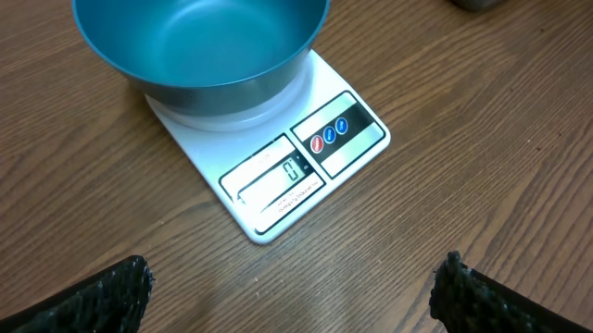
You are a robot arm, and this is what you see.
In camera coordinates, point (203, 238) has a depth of 24 cm.
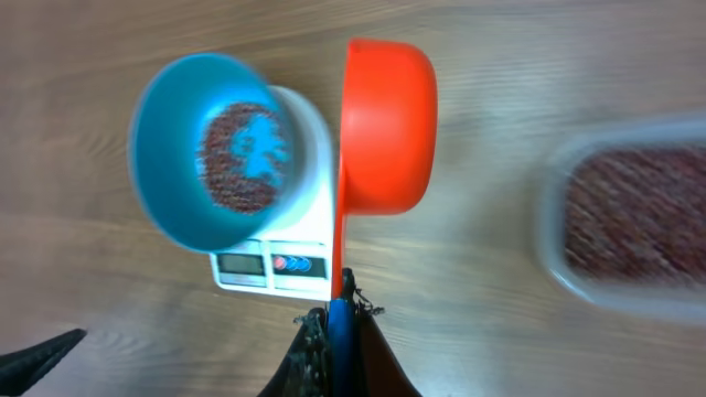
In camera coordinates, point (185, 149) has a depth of 36 cm.
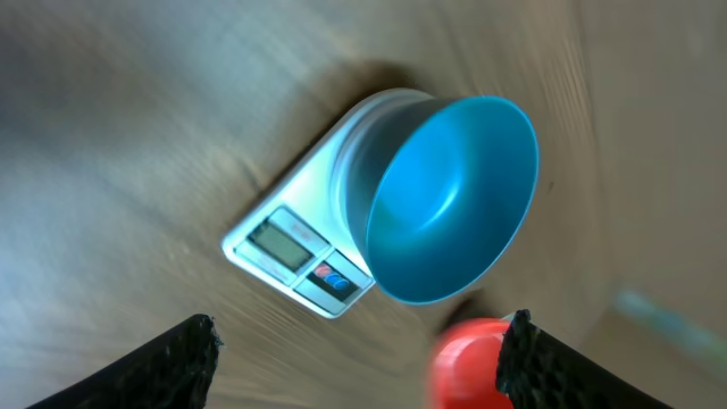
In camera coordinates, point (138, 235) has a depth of 26 cm.
